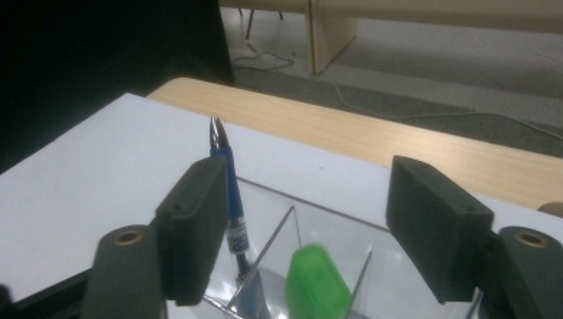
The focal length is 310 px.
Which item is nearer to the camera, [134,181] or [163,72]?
[134,181]

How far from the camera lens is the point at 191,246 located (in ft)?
0.231

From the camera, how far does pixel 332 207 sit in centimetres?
27.6

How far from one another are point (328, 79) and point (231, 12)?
1.307 meters

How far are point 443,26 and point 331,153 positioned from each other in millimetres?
2228

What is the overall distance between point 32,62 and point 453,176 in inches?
32.53

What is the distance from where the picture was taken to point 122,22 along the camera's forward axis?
2.830 ft

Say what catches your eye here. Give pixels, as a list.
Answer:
- blue pen (233, 193)
- green highlighter (316, 290)

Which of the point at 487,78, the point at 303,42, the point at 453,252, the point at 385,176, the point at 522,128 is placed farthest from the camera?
the point at 303,42

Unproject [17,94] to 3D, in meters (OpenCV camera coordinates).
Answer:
(-0.559, -0.139, 0.652)

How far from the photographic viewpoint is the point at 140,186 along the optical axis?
1.067ft

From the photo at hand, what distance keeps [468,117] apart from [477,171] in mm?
1283

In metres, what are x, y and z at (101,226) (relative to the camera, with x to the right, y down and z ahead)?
(-0.170, 0.063, 0.292)

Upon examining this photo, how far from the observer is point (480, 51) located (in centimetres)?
180.4

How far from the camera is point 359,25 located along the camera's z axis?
2248 mm

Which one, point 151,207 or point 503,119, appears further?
point 503,119

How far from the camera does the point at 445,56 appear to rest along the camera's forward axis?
5.893ft

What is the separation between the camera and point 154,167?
13.54 inches
